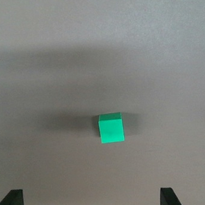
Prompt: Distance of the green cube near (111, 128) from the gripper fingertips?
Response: 19.0 centimetres.

